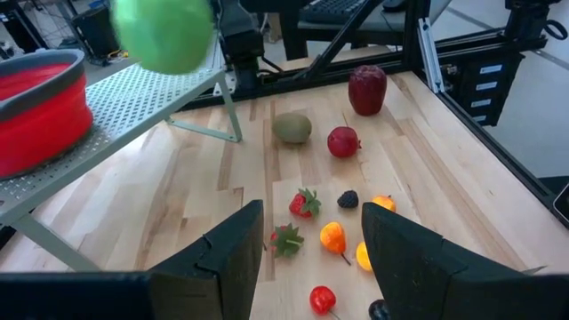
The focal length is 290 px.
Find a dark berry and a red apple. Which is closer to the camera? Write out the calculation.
Dark berry: at (348, 201), depth ~ 36.4 cm
Red apple: at (368, 78), depth ~ 48.0 cm
Compare the depths: 36.4 < 48.0
Closer to the camera: dark berry
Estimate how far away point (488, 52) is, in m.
0.614
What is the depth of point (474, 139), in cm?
43.2
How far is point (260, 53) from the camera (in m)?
0.604
